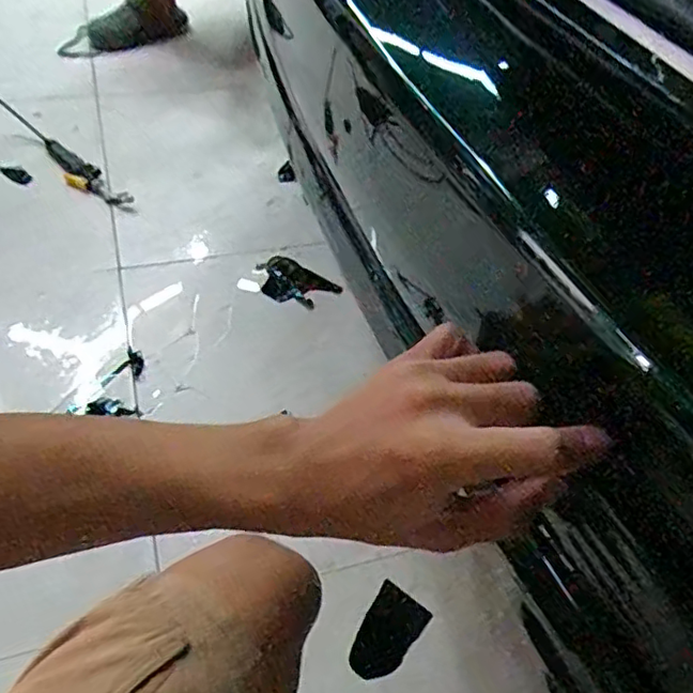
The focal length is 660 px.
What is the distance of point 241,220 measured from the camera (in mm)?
1236

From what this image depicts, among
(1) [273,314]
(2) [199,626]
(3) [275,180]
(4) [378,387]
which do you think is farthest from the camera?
(3) [275,180]

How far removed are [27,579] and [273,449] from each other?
0.591 meters

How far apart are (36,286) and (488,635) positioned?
85.7 centimetres

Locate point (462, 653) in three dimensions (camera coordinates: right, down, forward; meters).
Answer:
(0.133, 0.352, 0.750)

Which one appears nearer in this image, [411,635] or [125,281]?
[411,635]

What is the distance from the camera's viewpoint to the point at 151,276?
112.2 centimetres

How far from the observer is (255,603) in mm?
470

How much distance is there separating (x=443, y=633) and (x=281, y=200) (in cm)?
82.9

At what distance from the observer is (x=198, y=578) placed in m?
0.474

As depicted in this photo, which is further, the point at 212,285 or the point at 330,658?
the point at 212,285

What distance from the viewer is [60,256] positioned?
3.536 ft

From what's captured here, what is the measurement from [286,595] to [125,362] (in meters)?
0.574

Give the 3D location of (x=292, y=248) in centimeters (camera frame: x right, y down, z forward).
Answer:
(-9.6, -17.3, 116.0)

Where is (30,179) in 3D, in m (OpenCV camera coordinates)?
(-0.562, -0.298, 1.165)

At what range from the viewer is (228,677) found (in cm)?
44.0

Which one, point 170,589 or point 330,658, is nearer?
point 170,589

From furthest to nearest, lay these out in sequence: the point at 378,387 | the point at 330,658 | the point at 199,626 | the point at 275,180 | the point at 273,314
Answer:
the point at 275,180 → the point at 273,314 → the point at 330,658 → the point at 199,626 → the point at 378,387

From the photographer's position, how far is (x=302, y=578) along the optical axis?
515 mm

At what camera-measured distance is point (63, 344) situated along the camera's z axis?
1083 mm

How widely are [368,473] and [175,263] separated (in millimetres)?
937

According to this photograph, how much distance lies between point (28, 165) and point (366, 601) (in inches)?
37.62

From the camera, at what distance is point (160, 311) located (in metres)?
1.114
